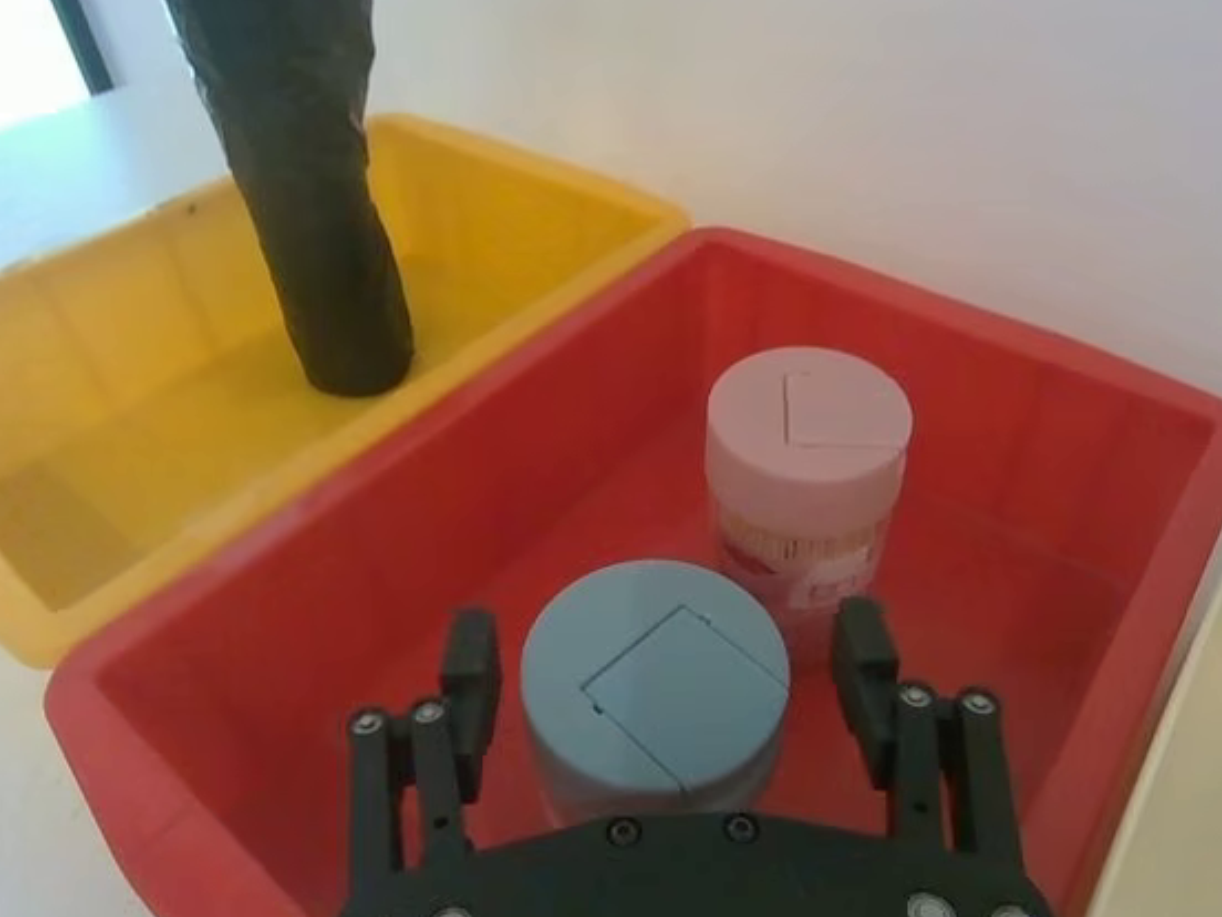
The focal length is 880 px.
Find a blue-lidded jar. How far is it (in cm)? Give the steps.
Pixel: (651, 683)
Opposite edges: (521, 690), (788, 681)
Apparent size = √((788 − 521)² + (690 − 681)²) = 267 px
Real size ≈ 4.8 cm
Depth = focal length × real size / apparent size = 880 × 4.8 / 267 = 15.8 cm
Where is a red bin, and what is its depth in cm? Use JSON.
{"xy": [1065, 545], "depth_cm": 27.1}
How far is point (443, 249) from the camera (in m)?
0.420
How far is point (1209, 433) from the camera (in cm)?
22.3
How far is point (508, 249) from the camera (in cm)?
39.0
